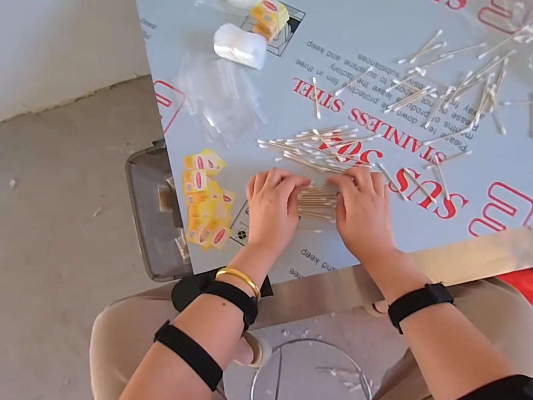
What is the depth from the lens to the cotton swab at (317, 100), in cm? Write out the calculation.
Opposite edges: (313, 76), (319, 119)
Actual size parallel to the image plane ≈ 7.2 cm
Apparent size = √((319 − 313)² + (119 − 76)²) = 43 px
Focal length ≈ 300 px
Distance = focal length × actual size / apparent size = 300 × 7.2 / 43 = 50.2 cm
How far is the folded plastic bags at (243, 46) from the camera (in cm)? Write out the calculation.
Opposite edges: (213, 36), (266, 55)
Actual size parallel to the image plane ≈ 9.5 cm
Apparent size = √((266 − 213)² + (55 − 36)²) = 56 px
Distance = focal length × actual size / apparent size = 300 × 9.5 / 56 = 50.9 cm
